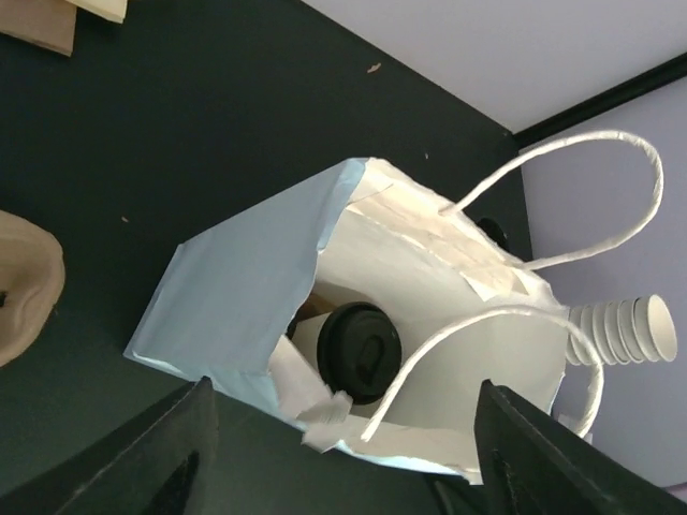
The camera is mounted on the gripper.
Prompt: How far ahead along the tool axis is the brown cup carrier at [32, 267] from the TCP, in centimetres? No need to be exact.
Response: 19cm

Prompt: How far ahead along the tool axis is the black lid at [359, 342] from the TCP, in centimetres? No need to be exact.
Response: 22cm

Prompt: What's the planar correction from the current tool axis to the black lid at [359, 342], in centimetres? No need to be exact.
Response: 1cm to the right, then 14cm down

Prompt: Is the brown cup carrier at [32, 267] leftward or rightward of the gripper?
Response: left

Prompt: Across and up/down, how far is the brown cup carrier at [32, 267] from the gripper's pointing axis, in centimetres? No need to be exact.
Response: 23cm to the left, then 6cm down

